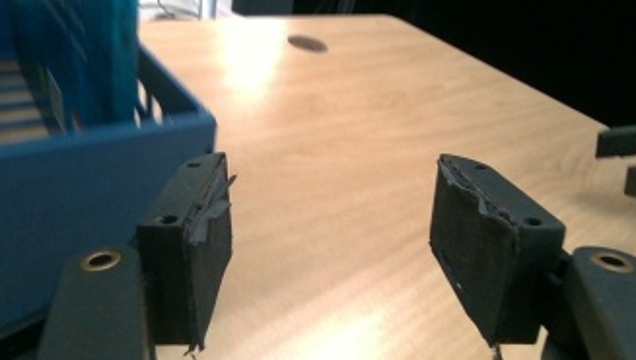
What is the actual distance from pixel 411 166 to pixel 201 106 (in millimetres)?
209

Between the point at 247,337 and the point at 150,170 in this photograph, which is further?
the point at 247,337

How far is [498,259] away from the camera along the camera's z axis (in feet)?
0.263

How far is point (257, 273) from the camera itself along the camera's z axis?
0.695ft

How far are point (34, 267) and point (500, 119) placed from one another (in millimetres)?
423

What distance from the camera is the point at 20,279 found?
0.445 ft

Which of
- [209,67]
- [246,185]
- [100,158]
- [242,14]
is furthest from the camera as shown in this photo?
[242,14]

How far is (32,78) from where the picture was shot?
26.9 centimetres

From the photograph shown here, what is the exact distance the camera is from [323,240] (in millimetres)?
242

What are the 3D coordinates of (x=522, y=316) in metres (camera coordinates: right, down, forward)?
(0.039, 0.026, 0.081)

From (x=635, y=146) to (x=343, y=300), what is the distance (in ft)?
0.952

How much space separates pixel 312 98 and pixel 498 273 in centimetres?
31.3

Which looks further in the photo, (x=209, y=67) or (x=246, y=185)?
(x=209, y=67)

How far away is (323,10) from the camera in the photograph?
67.99 inches

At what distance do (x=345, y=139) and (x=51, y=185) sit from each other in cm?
23.8

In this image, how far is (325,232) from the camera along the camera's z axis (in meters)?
0.247

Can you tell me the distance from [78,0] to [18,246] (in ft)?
0.279

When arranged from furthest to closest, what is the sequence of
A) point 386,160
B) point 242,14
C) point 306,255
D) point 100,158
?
point 242,14 > point 386,160 > point 306,255 > point 100,158

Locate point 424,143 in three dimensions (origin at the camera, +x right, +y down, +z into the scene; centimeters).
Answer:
(9.0, -3.1, 36.1)

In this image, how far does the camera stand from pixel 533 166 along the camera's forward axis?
0.376m

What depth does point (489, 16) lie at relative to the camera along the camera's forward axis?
1339 millimetres

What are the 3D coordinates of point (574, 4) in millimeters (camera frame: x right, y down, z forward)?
(671, -457, 1131)

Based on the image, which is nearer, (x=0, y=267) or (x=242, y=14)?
(x=0, y=267)
